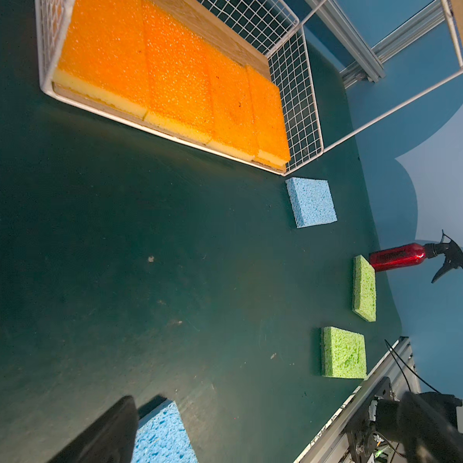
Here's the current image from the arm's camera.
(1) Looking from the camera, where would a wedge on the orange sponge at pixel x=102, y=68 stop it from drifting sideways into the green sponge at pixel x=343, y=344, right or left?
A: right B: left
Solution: A
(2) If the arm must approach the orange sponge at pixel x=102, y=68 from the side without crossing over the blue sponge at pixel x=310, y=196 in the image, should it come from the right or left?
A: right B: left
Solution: B
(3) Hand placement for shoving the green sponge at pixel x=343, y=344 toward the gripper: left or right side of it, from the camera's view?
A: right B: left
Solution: A
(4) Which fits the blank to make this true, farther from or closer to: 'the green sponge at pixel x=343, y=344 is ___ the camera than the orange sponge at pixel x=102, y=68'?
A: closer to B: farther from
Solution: B
